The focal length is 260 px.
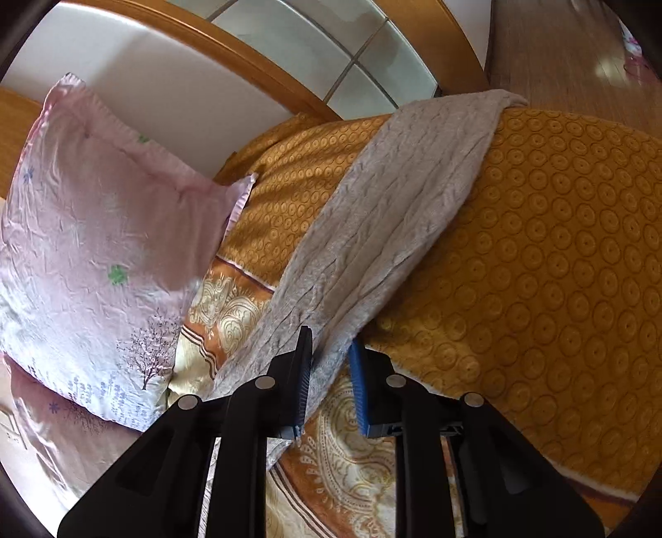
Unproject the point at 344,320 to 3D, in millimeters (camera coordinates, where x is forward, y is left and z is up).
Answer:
(115, -6, -24)

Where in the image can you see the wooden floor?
(558, 49)

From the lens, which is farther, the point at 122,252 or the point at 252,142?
the point at 252,142

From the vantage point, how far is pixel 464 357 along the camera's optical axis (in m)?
0.08

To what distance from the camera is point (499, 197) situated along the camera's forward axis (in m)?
0.09

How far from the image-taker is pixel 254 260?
219mm

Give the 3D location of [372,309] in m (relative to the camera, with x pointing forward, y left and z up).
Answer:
(0.111, -0.018, -0.018)

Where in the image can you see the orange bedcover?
(558, 269)

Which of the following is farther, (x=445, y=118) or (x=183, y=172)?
(x=183, y=172)

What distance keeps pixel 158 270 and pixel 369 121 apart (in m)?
0.26

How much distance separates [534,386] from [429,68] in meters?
1.59

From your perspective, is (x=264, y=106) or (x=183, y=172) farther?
(x=264, y=106)

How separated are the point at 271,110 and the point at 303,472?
1.570 ft

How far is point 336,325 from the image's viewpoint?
0.12 meters

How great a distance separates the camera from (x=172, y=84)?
257mm

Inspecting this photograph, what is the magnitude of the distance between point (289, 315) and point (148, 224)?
0.688 feet

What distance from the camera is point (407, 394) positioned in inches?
2.63

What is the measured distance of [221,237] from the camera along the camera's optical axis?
0.30 meters

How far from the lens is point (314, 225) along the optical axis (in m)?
0.16
